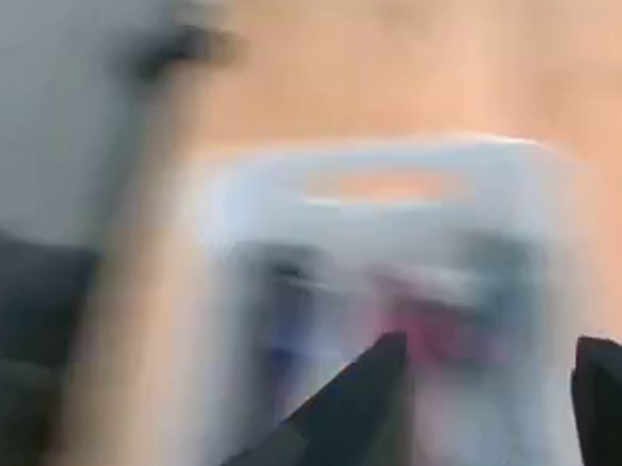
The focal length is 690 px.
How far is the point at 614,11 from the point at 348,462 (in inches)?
15.74

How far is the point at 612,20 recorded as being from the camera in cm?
38.4

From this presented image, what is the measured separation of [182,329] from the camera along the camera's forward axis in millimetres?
327

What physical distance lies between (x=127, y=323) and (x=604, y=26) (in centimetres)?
30.7

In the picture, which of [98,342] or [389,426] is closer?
[389,426]

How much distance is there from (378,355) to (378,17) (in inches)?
14.66

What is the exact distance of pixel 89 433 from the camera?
0.31 m

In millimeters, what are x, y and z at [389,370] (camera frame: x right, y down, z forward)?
(10, 18, 88)

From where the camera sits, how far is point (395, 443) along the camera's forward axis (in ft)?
0.27

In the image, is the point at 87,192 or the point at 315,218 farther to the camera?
the point at 87,192

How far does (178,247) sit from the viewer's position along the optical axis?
357 mm

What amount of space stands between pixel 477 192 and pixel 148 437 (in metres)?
0.17

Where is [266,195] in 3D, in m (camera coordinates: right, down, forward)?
(-0.016, -0.015, 0.279)

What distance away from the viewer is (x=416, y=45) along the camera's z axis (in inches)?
16.09

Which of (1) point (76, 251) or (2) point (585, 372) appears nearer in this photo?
(2) point (585, 372)

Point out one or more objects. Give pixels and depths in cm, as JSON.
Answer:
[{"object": "tray", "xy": [378, 203], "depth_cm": 29.4}]

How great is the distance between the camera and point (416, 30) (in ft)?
1.37

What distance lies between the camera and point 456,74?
0.39 m
